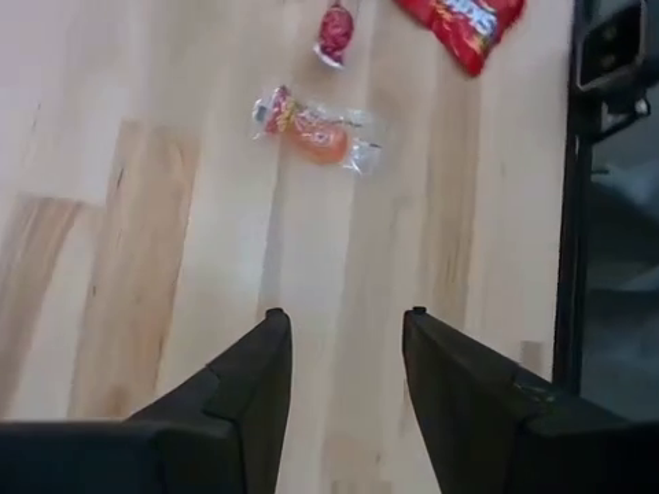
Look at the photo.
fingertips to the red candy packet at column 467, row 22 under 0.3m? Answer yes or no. Yes
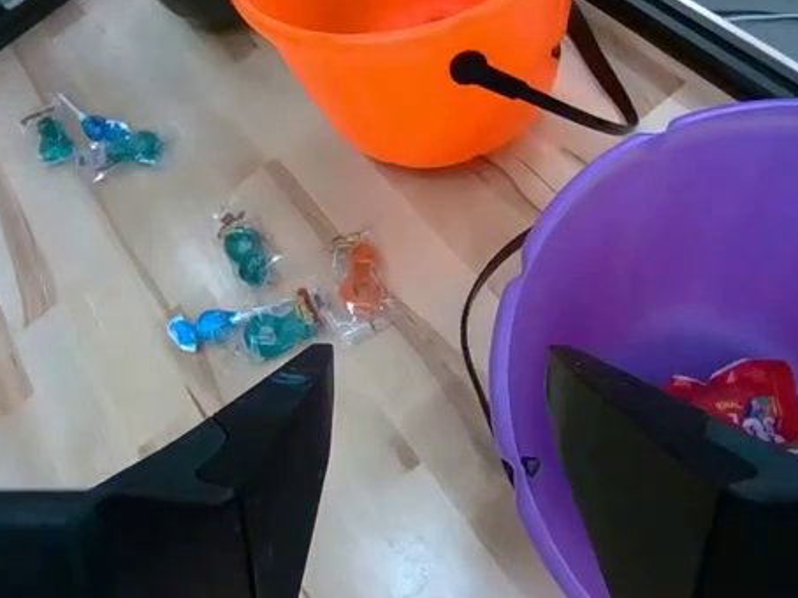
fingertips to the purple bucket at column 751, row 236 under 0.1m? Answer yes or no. No
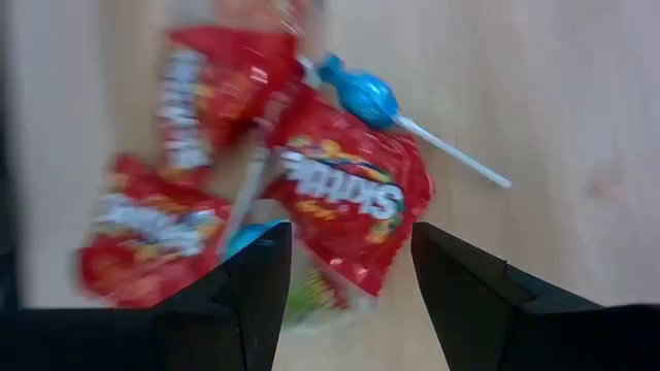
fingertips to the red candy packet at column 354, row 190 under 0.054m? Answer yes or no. Yes
